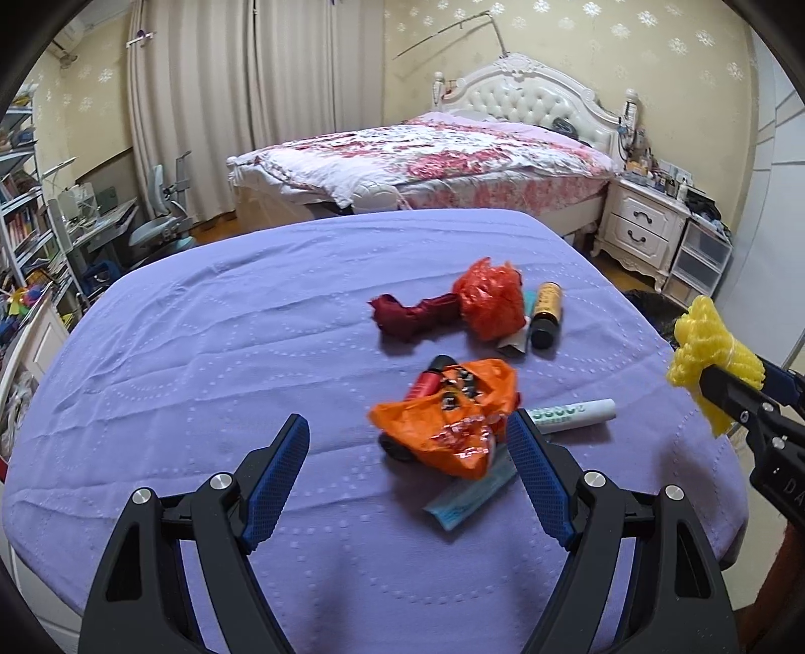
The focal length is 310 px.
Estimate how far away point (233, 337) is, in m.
0.238
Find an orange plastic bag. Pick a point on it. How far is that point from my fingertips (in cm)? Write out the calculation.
Where the fingertips would meet: pixel (406, 418), depth ≈ 13.1 cm
Orange plastic bag: pixel (493, 307), depth ≈ 20.2 cm
Forward = object depth − fingertip depth = 20.2 − 13.1 = 7.1 cm
Right of the fingertips ≈ 5.8 cm
Down from the fingertips ≈ -5.5 cm
Distance = √(forward² + right² + down²) = √(7.1² + 5.8² + (-5.5)²) = 10.7 cm
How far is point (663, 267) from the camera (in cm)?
130.1
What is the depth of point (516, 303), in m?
0.206
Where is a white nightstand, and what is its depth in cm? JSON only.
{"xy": [641, 228], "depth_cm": 130.5}
